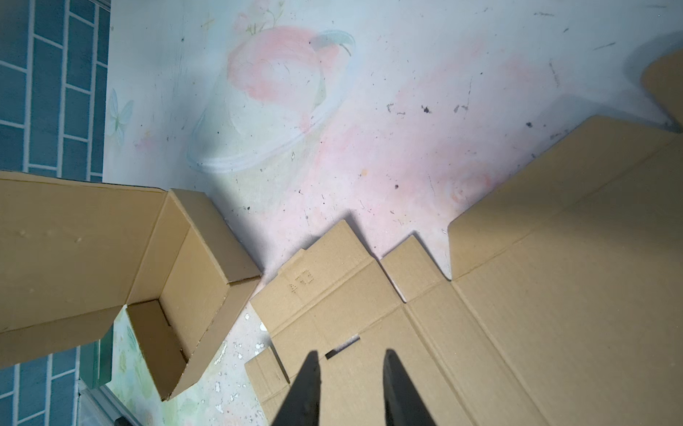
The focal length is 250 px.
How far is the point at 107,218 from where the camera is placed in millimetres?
268

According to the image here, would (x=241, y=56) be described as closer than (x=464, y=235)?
No

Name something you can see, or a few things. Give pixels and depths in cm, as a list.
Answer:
- flat brown cardboard sheet (484, 296): 16.8 cm

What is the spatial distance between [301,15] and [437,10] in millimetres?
141

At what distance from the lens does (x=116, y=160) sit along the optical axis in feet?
1.602

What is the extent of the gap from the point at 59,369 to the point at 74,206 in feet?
1.813

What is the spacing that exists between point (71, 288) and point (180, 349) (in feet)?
0.478

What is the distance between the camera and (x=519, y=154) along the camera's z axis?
16.2 cm

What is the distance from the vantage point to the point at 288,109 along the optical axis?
0.878 ft

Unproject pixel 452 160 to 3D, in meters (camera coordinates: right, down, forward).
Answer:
(0.084, -0.036, 0.183)

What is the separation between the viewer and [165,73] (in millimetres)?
402

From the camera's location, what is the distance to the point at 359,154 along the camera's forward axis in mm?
223

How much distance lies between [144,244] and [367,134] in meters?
0.307

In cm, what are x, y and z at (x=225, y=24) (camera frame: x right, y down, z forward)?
(-14.7, -22.5, 32.8)

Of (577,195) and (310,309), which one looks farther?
(310,309)

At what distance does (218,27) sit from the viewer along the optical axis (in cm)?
33.4

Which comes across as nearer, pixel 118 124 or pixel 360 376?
pixel 360 376

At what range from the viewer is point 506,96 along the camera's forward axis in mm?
168
